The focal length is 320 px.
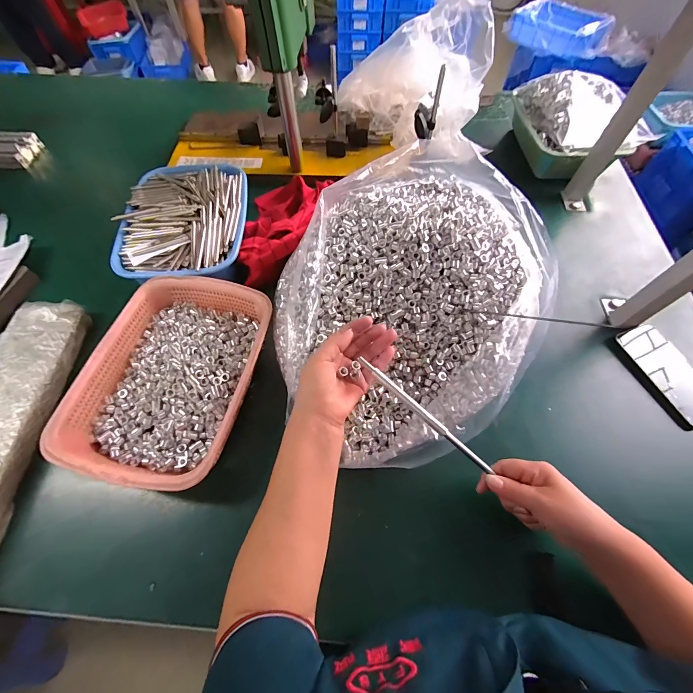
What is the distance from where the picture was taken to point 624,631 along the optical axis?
353mm

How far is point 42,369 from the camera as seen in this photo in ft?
1.532

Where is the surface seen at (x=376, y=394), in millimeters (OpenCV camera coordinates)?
(42, 67, 452)

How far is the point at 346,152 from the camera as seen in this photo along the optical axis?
728 millimetres

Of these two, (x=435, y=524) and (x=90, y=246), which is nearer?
(x=435, y=524)

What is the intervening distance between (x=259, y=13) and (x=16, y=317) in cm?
58.2

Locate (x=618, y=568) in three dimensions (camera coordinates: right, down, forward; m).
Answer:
(0.269, 0.219, 0.320)

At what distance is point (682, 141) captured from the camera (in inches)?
43.20

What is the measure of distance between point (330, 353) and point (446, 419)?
0.178 m

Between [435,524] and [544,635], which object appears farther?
[435,524]

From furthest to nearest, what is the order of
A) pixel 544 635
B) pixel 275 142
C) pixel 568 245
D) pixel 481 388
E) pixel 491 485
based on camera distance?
pixel 275 142 → pixel 568 245 → pixel 481 388 → pixel 491 485 → pixel 544 635

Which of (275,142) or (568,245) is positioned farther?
(275,142)

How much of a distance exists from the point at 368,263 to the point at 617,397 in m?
0.422

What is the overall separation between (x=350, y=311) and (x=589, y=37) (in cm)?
191.8

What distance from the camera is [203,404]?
439mm

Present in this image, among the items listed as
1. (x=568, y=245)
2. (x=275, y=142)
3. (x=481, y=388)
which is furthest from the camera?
(x=275, y=142)

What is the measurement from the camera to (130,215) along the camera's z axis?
56.7 centimetres

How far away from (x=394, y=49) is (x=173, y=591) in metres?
0.965

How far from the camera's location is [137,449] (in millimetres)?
427

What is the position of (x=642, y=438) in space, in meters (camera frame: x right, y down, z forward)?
(0.425, 0.132, 0.465)

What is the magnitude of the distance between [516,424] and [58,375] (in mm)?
671

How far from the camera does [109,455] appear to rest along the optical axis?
42.1cm

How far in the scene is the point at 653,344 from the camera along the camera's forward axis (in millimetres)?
535
